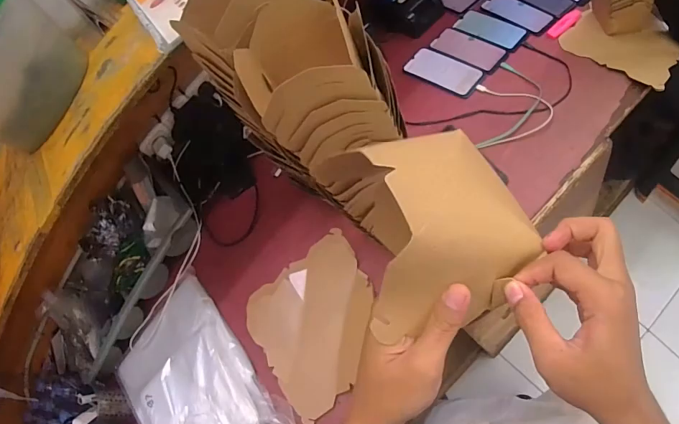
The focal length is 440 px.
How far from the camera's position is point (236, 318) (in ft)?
2.705

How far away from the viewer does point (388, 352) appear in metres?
0.273

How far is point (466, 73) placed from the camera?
836 millimetres

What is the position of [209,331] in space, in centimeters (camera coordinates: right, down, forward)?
(-25.4, 21.3, 79.5)

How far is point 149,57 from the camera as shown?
549 millimetres

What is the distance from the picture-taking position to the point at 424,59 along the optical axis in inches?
34.98

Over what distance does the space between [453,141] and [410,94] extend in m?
0.588

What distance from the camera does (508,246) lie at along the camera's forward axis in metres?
0.274

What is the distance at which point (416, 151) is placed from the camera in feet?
0.951

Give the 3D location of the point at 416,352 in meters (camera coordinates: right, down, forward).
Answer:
(0.047, 0.088, 0.264)

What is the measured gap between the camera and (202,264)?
0.909 meters

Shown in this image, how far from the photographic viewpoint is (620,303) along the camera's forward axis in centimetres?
22.2

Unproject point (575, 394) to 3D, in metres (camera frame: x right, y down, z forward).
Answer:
(0.143, 0.111, 0.227)

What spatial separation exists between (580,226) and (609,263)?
3.2cm
